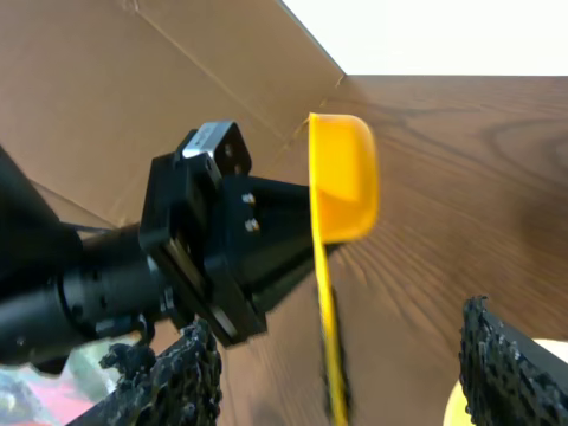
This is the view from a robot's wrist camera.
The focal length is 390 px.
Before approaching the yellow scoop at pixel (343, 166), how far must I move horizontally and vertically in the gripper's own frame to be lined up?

Move the gripper 0.7 centimetres to the right and 2.1 centimetres up.

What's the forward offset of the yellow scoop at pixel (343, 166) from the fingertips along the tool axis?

The yellow scoop at pixel (343, 166): 8.3 centimetres.

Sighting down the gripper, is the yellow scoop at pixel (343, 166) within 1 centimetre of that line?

No

